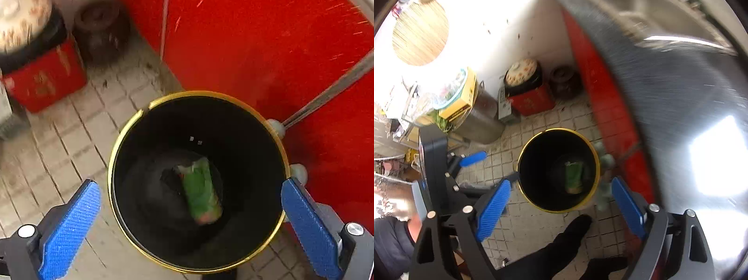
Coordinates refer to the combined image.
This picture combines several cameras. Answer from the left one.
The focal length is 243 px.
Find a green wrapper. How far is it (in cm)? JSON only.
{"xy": [203, 194], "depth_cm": 47.2}
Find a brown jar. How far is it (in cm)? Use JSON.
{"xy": [103, 24], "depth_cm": 73.3}
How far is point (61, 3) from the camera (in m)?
0.74
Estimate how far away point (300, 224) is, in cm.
8.6
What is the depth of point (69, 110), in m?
0.82
